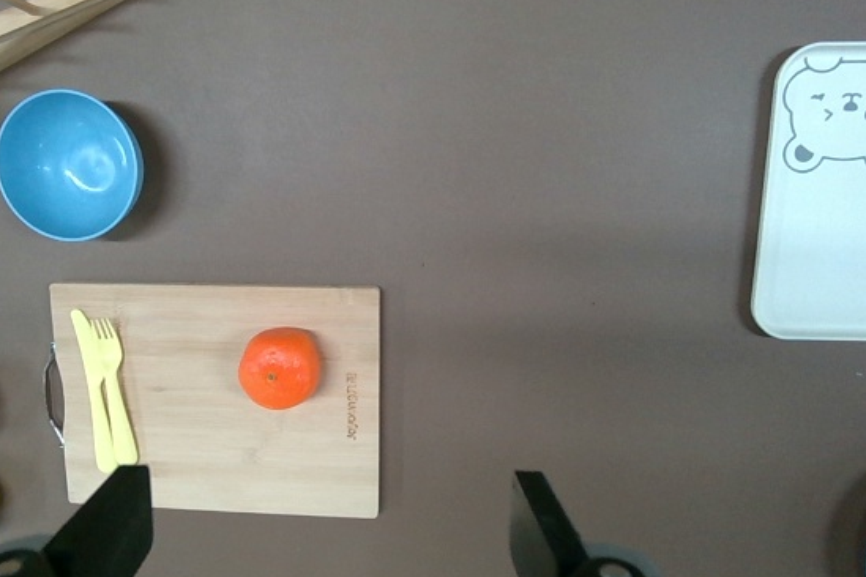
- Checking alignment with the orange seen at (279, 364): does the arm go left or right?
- left
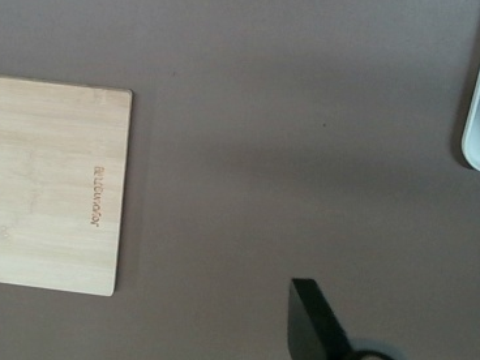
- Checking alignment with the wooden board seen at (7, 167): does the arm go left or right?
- left
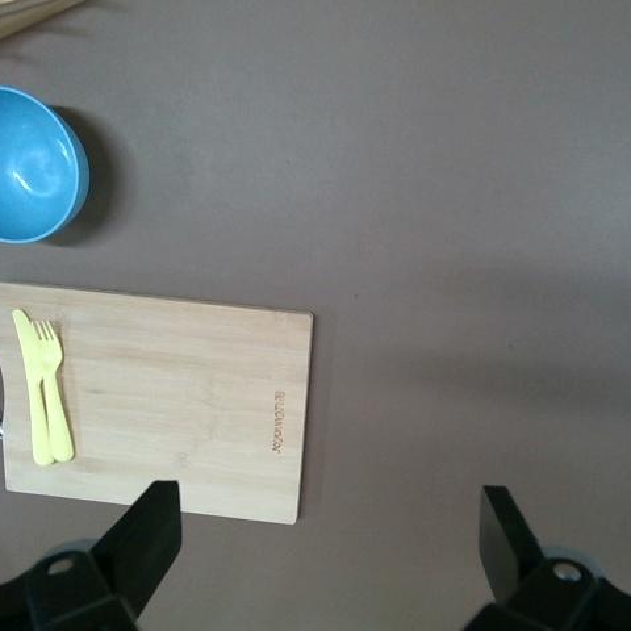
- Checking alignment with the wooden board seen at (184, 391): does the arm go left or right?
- left
